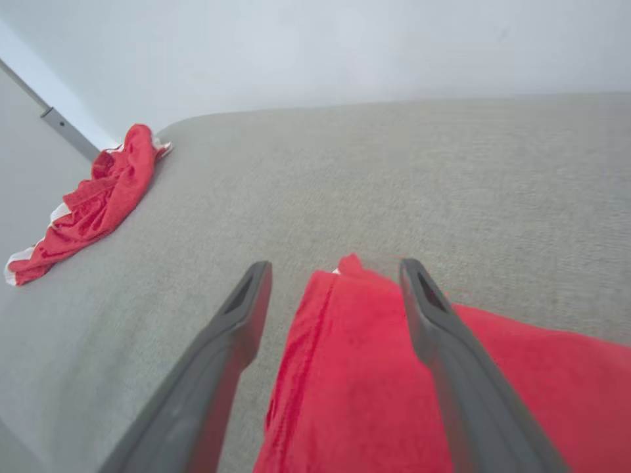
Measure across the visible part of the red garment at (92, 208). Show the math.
Actual span ~ 26.0 cm
Edge pixels: (30, 280), (154, 138)
Span in the image = sqrt((154 - 30)**2 + (280 - 138)**2) = 189 px
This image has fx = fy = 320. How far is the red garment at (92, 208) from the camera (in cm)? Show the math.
Distance = focal length * actual span / span in the image = 320 * 26.0 / 189 = 44.0 cm
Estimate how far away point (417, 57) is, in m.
0.483
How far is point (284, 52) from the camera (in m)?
0.558
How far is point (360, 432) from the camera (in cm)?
16.6
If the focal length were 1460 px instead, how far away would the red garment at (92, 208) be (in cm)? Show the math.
Distance = focal length * actual span / span in the image = 1460 * 26.0 / 189 = 200.8 cm
